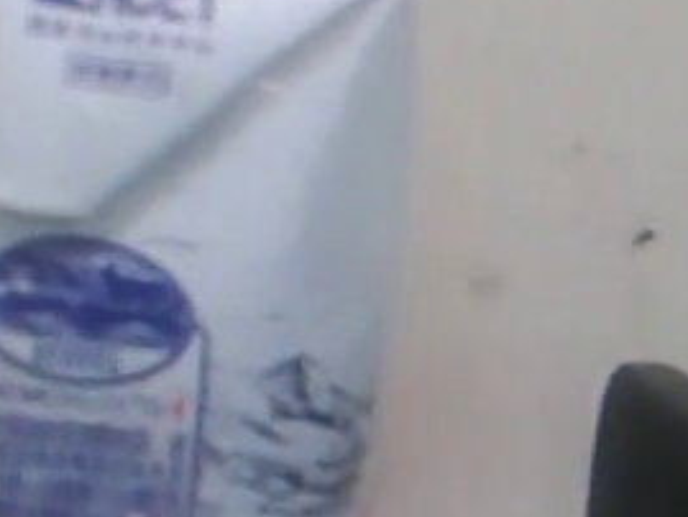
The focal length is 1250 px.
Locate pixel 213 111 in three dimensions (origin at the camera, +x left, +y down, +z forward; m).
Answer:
(0.009, -0.011, 0.090)

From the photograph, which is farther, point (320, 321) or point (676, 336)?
point (676, 336)

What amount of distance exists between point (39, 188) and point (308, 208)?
20 mm

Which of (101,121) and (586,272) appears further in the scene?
(586,272)

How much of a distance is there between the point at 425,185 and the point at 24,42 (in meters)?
0.065

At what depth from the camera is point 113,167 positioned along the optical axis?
8.8cm

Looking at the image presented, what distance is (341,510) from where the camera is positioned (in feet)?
0.326

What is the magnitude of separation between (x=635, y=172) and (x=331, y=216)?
57 mm

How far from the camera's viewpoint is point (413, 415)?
0.487ft

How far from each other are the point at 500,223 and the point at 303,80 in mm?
55

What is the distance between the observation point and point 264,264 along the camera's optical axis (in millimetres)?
92

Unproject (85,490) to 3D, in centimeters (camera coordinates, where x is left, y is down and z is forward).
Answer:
(1.9, 1.7, 8.9)

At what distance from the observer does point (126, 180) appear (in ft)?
0.288

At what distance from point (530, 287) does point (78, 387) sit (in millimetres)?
69

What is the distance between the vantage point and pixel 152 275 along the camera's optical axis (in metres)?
0.088

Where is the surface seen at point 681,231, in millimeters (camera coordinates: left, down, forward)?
(-36, -3, 143)

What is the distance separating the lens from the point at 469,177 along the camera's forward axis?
0.143 m

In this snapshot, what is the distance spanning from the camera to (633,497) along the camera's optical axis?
0.354 feet

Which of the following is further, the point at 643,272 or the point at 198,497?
the point at 643,272

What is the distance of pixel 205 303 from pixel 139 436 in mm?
11

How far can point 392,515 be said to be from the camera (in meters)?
0.151
